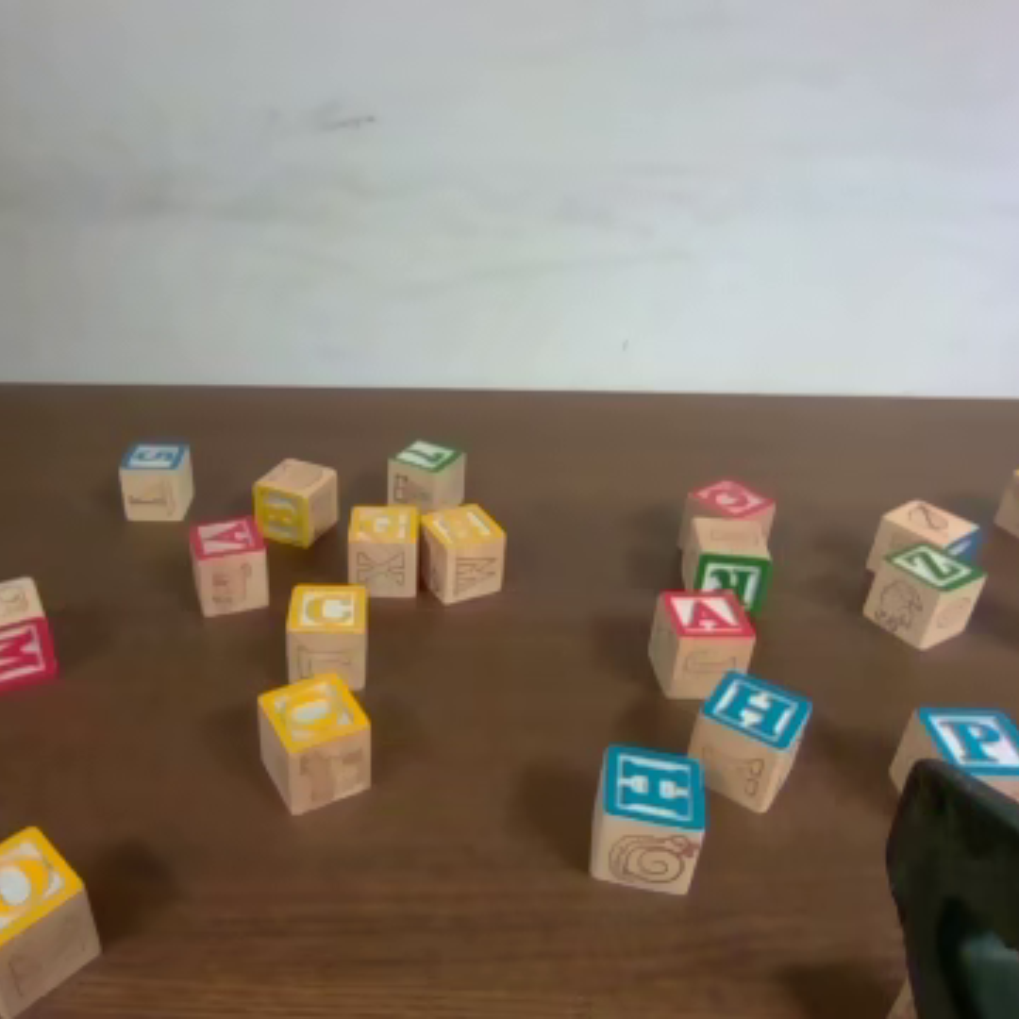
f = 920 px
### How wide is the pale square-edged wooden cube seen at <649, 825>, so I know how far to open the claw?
~32 mm

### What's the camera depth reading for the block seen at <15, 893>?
~248 mm

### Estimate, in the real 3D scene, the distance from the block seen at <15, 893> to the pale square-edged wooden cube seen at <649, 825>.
~180 mm

